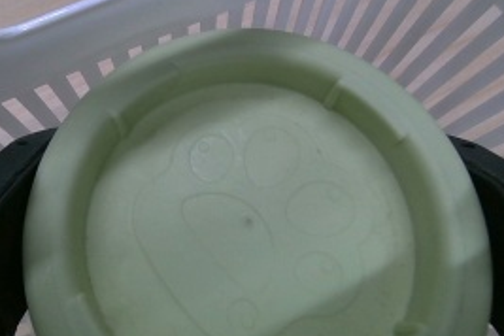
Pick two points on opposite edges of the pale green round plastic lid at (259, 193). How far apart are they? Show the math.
Physical size ~ 7.4 cm
Edges: (33, 193), (472, 193)
Size in the image = 472 - 33 = 439 px
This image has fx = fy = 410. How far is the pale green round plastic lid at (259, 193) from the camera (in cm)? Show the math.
Depth = focal length * physical size / size in the image = 410 * 7.4 / 439 = 6.9 cm
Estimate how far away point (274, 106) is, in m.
0.078
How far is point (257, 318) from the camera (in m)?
0.066
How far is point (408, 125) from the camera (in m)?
0.072
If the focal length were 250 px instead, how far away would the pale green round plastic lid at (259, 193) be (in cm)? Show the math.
Depth = focal length * physical size / size in the image = 250 * 7.4 / 439 = 4.2 cm
